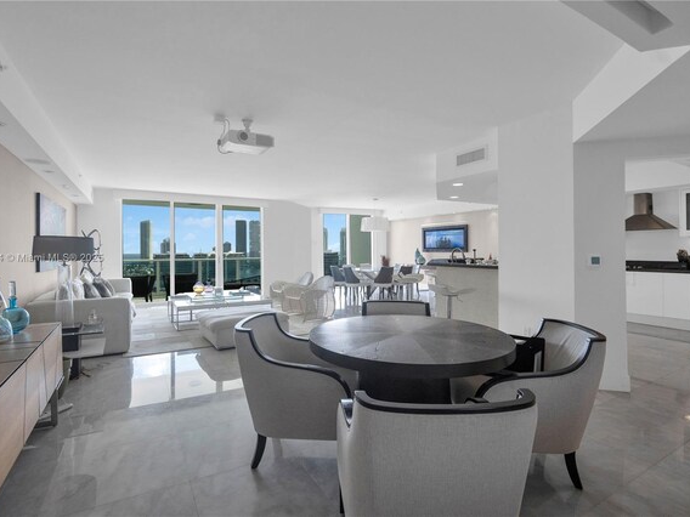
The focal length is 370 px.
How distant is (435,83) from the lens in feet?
9.41

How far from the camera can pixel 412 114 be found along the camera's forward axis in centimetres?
356

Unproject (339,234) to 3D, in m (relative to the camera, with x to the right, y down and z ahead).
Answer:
(-0.18, -0.75, 11.76)

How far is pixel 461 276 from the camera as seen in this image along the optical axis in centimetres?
535

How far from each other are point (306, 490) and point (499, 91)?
3.13 metres

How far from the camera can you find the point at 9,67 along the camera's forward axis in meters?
2.40

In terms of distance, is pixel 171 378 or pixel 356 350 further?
pixel 171 378

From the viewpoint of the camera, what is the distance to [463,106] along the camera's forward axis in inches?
132

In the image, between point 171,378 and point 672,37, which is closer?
point 672,37

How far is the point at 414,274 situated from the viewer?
9.17 meters

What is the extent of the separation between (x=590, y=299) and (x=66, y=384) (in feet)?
14.8

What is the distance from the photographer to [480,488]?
1.07 meters

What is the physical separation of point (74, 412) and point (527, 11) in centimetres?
396

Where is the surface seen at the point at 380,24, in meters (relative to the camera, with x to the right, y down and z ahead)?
(0.20, -1.32, 2.10)

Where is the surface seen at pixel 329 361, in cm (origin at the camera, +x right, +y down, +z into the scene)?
(-7, 50, 180)

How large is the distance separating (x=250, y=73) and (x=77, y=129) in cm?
241

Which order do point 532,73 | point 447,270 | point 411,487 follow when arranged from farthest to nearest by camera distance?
point 447,270 > point 532,73 > point 411,487

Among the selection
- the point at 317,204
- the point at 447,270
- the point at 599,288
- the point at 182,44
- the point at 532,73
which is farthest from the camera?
the point at 317,204

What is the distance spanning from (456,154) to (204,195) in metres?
6.06

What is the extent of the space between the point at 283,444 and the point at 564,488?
157cm

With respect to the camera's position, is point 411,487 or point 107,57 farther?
point 107,57

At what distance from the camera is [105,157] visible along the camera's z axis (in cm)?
501

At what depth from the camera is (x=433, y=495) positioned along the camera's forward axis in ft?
3.52
